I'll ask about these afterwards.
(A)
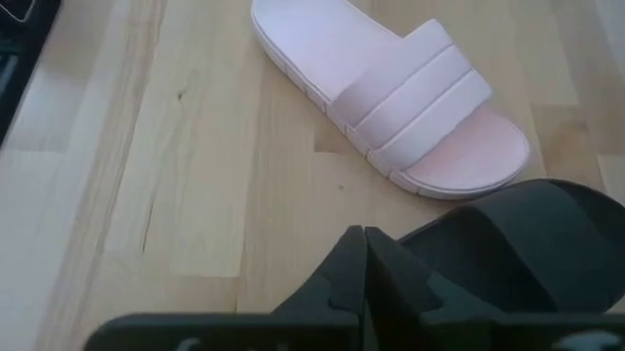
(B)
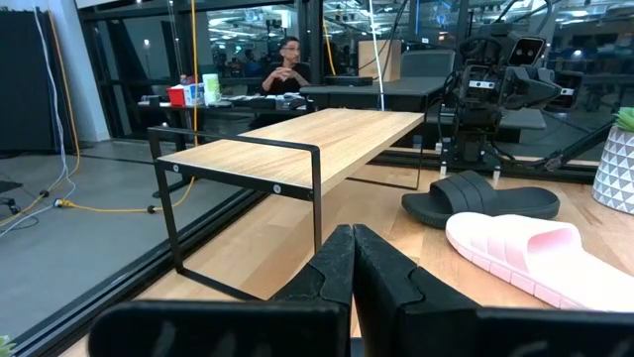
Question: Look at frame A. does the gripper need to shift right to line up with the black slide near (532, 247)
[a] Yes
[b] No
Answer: a

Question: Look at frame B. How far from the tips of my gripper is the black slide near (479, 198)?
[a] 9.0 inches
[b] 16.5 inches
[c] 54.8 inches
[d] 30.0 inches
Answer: b

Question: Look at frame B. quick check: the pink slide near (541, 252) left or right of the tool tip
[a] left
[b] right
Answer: b

